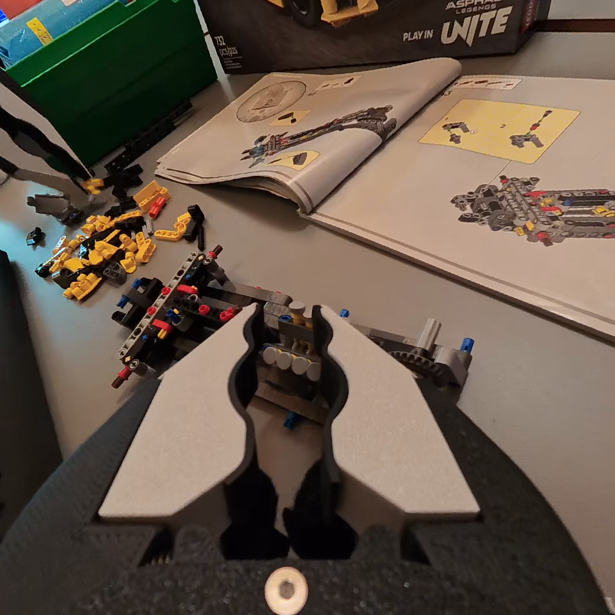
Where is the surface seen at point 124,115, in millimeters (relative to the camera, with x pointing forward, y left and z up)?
(495, 245, 249)

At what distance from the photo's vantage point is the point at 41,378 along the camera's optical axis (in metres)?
0.255

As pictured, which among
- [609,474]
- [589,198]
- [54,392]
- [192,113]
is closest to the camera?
[609,474]

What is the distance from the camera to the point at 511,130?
26.7cm

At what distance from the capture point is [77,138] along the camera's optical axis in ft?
1.547

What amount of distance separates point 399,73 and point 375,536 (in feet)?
1.276

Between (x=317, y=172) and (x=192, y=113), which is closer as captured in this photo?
(x=317, y=172)

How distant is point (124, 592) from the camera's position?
0.145 ft

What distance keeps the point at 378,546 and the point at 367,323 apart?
0.152 meters

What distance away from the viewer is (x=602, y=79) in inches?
10.93

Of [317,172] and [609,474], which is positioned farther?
[317,172]

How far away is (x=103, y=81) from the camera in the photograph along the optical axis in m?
0.462

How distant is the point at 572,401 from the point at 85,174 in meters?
0.466

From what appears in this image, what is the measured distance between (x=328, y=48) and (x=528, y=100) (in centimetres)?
24.1

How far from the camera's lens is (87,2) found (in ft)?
3.308

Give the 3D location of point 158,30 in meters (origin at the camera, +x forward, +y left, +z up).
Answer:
(0.475, 0.187, 0.336)

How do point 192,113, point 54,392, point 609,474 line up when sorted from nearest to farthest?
point 609,474
point 54,392
point 192,113

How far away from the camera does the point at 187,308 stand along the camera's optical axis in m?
0.206

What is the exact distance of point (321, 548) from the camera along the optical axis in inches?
5.34

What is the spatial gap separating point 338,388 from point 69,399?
0.223 meters

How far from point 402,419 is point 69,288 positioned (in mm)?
329

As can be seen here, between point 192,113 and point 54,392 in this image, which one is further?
point 192,113

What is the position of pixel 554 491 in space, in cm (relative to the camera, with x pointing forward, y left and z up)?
(12.9, -9.1, -6.9)
